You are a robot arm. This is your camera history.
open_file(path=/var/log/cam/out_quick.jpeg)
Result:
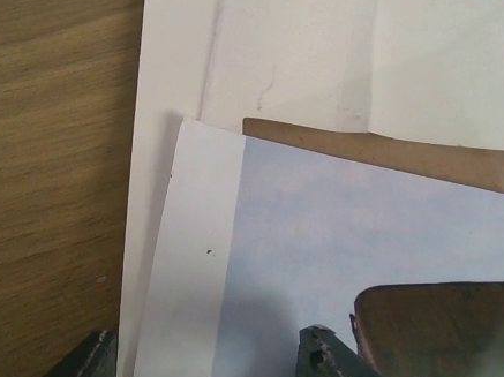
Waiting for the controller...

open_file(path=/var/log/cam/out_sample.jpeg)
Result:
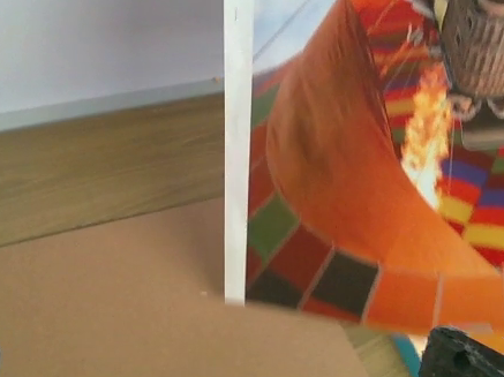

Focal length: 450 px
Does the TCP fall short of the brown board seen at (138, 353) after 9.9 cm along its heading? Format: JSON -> {"answer": true}
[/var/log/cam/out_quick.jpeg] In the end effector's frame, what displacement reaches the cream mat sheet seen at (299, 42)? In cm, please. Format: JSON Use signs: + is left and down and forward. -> {"left_cm": -2, "down_cm": -6, "forward_cm": 6}
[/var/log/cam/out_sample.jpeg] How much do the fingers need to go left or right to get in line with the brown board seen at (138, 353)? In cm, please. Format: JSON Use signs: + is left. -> {"left_cm": 5}
